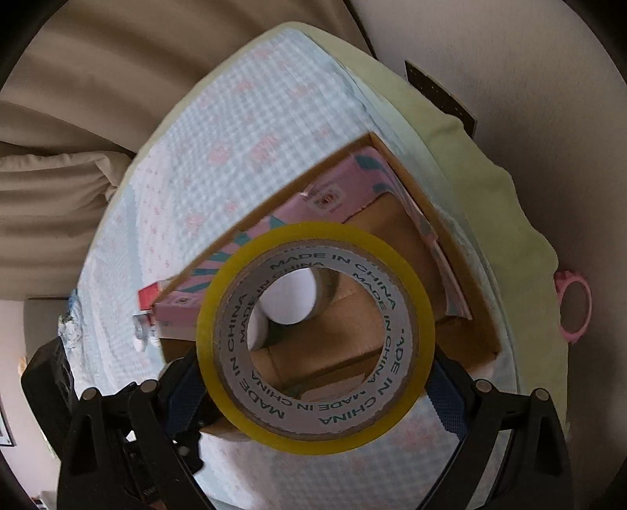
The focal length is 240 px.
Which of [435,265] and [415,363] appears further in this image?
[435,265]

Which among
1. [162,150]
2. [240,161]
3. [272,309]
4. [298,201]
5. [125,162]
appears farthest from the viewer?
[125,162]

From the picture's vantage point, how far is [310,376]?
0.850ft

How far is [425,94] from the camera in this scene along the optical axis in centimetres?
46.3

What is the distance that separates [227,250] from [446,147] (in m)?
0.27

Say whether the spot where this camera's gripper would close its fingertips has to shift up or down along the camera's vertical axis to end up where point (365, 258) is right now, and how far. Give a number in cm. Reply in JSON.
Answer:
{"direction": "up", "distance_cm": 3.9}

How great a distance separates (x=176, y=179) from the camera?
16.20 inches

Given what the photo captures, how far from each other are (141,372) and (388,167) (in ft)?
2.12

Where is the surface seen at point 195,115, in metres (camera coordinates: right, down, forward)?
(-0.255, -0.330, 0.410)

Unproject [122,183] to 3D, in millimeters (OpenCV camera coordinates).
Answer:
(-627, -272, 584)

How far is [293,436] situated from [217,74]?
0.65 meters

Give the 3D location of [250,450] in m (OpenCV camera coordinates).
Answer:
(-0.096, 0.292, 0.293)

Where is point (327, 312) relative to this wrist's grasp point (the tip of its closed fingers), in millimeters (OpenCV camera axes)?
(15, 13, 129)

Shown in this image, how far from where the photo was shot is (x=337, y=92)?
0.27 metres

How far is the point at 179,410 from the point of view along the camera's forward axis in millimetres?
67

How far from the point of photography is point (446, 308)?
19.4cm

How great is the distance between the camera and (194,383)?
8.2 centimetres

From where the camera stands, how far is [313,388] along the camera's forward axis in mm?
215

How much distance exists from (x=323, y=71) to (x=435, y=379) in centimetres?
40.1

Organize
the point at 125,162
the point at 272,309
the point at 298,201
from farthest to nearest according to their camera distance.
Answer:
the point at 125,162
the point at 272,309
the point at 298,201

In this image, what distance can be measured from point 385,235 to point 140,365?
23.66 inches

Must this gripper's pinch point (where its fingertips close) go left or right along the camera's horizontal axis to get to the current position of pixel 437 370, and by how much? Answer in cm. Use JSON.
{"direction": "right", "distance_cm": 5.0}

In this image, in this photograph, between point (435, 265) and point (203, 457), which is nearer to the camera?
point (435, 265)

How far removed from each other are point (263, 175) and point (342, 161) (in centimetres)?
17.5

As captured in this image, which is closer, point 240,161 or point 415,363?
point 415,363

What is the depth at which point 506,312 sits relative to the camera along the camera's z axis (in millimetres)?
181

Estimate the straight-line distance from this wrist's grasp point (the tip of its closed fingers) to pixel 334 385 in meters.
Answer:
0.10
